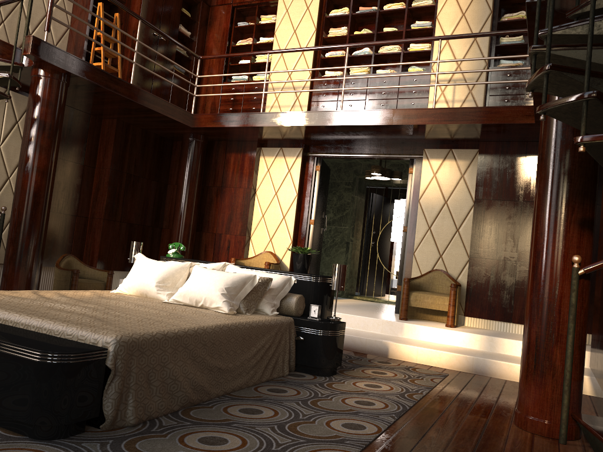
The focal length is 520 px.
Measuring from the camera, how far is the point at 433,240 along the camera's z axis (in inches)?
223

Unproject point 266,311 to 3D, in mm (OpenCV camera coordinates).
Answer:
(-231, 560, 3439)

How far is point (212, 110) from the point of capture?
717cm

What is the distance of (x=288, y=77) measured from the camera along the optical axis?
21.9 feet

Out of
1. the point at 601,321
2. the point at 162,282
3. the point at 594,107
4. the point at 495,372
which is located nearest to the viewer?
the point at 594,107

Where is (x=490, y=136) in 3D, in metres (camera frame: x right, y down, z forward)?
(1.90, -0.90, 5.25)

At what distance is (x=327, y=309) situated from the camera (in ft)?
12.6

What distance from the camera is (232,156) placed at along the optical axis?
6.78 meters

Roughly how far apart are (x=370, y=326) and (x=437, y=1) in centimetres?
382

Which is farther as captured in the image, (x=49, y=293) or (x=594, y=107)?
(x=49, y=293)

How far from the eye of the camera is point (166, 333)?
7.64ft

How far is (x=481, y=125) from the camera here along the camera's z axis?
4.91m

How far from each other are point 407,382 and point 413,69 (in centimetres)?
390

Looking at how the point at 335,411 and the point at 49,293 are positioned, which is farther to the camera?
the point at 49,293

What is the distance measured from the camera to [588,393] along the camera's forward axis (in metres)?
3.87

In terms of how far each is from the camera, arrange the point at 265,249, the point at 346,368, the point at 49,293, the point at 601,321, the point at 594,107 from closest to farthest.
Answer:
the point at 594,107, the point at 601,321, the point at 49,293, the point at 346,368, the point at 265,249

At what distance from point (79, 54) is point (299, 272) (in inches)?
150

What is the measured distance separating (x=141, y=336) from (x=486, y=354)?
3216 millimetres

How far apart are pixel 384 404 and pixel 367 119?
3197 mm

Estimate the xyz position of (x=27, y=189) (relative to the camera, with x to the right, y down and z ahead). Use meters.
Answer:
(-2.40, -0.32, 4.59)

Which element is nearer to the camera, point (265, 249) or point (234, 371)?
point (234, 371)

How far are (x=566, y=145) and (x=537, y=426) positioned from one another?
1477 mm

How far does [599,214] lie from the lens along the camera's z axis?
4935 millimetres
